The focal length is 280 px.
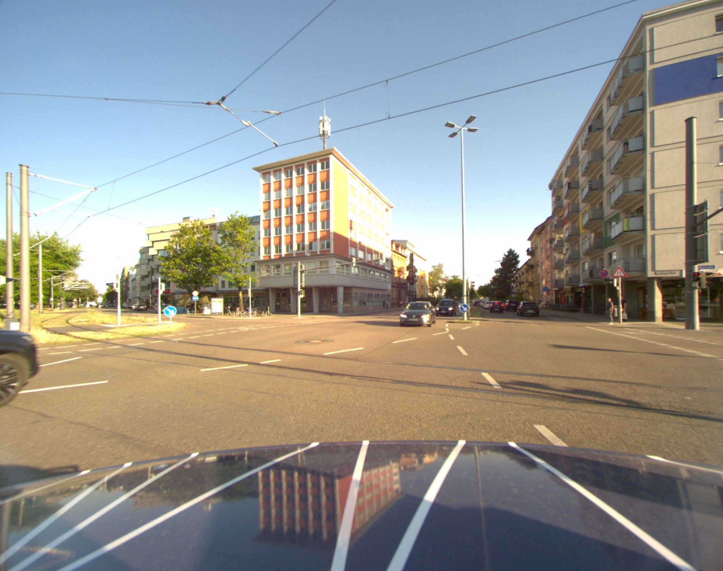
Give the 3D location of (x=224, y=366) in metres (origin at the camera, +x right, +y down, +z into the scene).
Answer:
(-3.56, 2.11, 7.33)

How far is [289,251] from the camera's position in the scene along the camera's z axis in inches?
1735

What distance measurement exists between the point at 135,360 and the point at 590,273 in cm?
3401

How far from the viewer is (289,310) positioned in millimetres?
48523

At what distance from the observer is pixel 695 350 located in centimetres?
874

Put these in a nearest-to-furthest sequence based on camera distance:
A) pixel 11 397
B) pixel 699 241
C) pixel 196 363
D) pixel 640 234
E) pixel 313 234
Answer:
pixel 11 397 → pixel 196 363 → pixel 699 241 → pixel 640 234 → pixel 313 234

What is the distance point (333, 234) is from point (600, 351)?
34.5m

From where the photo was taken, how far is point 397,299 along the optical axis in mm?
67424

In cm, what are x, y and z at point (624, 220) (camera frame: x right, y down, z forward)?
(1860, -455, 2010)

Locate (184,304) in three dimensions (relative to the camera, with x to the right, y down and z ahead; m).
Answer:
(-31.95, 3.52, 51.43)

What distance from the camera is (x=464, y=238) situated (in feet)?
67.0

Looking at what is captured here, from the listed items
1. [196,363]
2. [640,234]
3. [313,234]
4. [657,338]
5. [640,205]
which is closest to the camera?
[196,363]

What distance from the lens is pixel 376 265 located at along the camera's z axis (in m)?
51.5

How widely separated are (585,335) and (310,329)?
44.4 feet

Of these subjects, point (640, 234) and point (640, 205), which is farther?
point (640, 205)

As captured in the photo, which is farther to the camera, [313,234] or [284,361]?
[313,234]

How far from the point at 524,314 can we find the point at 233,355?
3038 centimetres

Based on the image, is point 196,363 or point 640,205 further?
point 640,205

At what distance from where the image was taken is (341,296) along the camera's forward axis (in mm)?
41274

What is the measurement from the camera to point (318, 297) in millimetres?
43298

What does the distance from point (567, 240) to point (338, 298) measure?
33.0m

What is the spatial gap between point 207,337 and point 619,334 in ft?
64.2

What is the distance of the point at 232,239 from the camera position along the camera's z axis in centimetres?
4024
